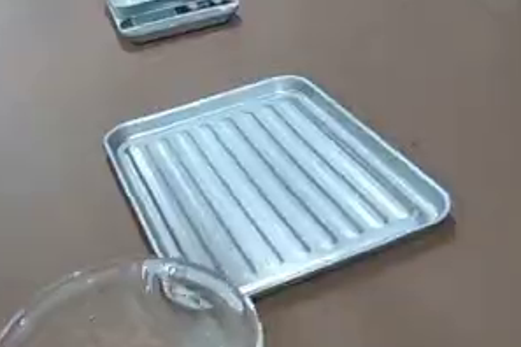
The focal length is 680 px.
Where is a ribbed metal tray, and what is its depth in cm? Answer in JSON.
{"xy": [256, 184], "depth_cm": 52.1}
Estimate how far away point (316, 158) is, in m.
0.54
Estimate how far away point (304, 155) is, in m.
0.54
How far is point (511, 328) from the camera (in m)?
0.38
